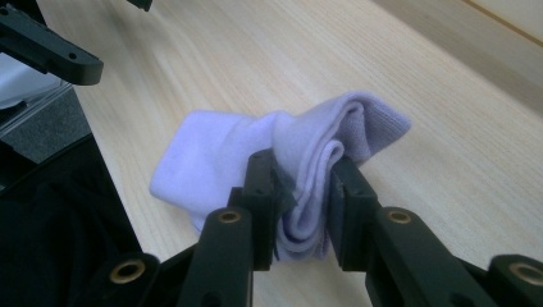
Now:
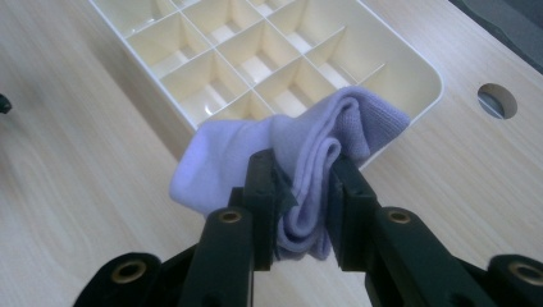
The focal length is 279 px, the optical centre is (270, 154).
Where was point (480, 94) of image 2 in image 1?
out of view
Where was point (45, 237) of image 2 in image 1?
hidden
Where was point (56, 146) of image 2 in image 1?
[201, 18]
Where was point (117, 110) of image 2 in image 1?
out of view
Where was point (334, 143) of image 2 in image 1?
moved
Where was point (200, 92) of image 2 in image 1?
out of view
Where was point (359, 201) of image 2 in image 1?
on the gripper
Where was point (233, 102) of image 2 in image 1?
out of view
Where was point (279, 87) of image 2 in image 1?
out of view
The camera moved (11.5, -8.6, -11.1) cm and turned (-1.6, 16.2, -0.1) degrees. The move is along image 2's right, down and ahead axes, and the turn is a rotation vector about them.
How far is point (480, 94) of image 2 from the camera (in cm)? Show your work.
Same point in image 1: out of view, so can't triangulate
Depth by eye ~ 33.5 cm
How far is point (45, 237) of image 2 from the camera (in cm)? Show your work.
Same point in image 1: hidden, so can't triangulate
Depth by eye ~ 24.2 cm
